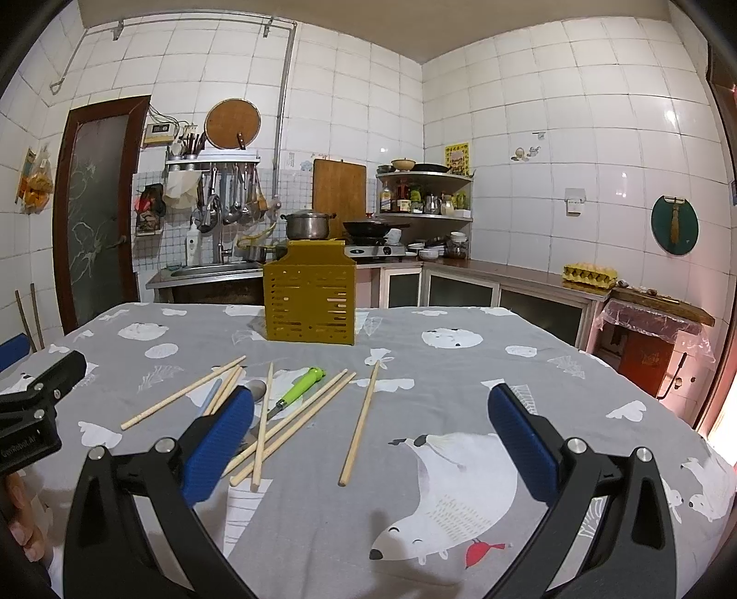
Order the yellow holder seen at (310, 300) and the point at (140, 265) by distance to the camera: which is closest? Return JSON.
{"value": "yellow holder seen at (310, 300)"}
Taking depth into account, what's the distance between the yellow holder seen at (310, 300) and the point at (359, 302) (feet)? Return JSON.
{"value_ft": 3.9}
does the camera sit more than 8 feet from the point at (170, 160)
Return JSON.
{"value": false}
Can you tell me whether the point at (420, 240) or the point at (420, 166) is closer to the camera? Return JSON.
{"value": "point at (420, 166)"}
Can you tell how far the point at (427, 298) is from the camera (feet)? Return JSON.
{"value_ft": 5.8}
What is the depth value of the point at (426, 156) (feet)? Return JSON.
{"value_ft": 7.6}
